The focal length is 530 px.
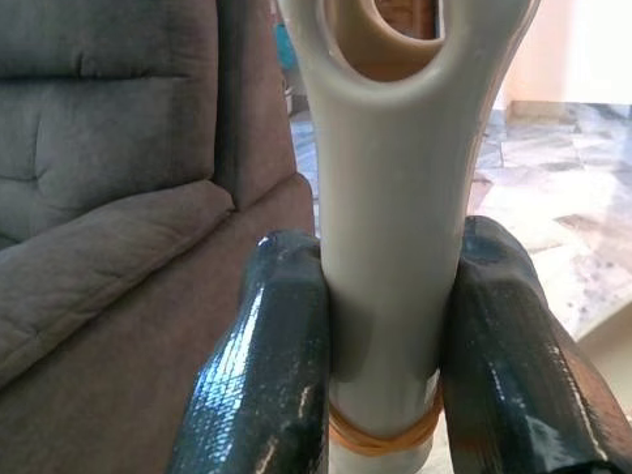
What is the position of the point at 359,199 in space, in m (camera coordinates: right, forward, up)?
(0.006, 0.068, 0.005)

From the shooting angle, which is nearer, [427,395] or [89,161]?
[427,395]

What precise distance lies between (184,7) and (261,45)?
15.8 centimetres

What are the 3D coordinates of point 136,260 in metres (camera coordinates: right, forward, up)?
(-0.259, 0.789, -0.034)

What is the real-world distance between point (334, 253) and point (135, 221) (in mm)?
789

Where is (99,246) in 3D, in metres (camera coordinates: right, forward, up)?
(-0.307, 0.779, -0.013)

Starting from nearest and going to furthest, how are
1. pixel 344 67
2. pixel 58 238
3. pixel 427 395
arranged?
1. pixel 344 67
2. pixel 427 395
3. pixel 58 238

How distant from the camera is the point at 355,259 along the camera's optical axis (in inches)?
2.87

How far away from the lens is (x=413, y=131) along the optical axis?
0.060m

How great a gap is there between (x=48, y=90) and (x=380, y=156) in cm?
102.9

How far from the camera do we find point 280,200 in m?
1.034

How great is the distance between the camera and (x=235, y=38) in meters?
0.918

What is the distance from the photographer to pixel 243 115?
943 millimetres

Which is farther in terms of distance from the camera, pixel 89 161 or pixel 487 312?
pixel 89 161

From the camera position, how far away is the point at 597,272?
4.622ft

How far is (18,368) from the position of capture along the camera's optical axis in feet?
2.096

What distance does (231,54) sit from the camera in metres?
0.918

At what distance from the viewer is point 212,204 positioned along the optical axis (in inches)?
35.27

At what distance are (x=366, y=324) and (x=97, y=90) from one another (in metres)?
0.919

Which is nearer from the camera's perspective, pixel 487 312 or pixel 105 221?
pixel 487 312

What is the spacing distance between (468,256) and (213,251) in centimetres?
83.7

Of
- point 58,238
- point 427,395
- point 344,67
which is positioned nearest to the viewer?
point 344,67

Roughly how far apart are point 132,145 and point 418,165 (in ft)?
2.850
